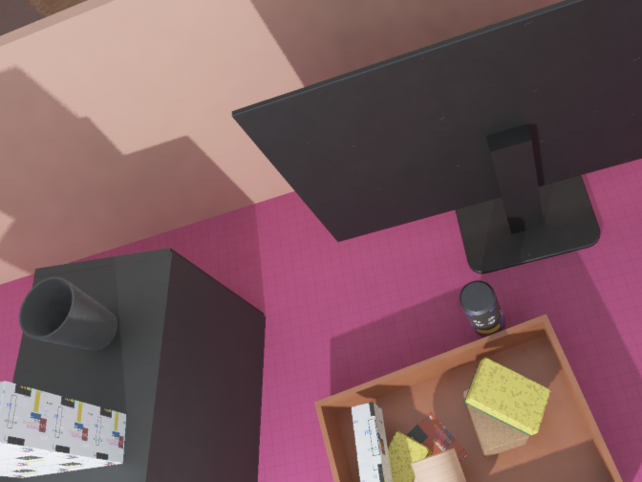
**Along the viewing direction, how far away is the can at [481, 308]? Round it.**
The can at [481, 308] sits about 94 centimeters away.

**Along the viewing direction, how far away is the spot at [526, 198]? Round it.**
The spot at [526, 198] sits about 99 centimeters away.

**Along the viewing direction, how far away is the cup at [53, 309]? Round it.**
The cup at [53, 309] sits about 91 centimeters away.

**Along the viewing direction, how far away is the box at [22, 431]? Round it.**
The box at [22, 431] sits about 70 centimeters away.

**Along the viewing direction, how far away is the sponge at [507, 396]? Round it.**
The sponge at [507, 396] sits about 91 centimeters away.

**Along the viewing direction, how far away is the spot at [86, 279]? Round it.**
The spot at [86, 279] sits about 99 centimeters away.

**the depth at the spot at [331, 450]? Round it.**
Maybe 99 centimeters.

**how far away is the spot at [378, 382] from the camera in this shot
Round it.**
101 centimeters from the camera.

